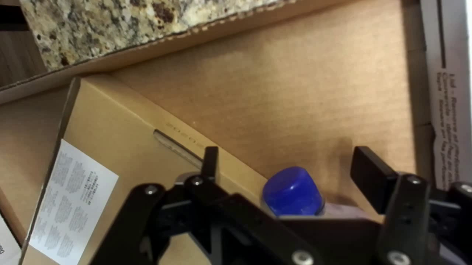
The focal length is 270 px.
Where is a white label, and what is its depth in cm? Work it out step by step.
Location: (81, 184)
Endpoints: (44, 194), (98, 219)
Size in pixels = √((98 - 44)² + (219 - 194)²) = 60 px
Actual size ≈ 4.6 cm
Distance = focal length · actual size / size in pixels = 270 · 4.6 / 60 = 20.7 cm
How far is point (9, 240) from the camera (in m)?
0.29
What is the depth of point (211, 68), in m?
0.18
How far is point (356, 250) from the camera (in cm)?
8.3
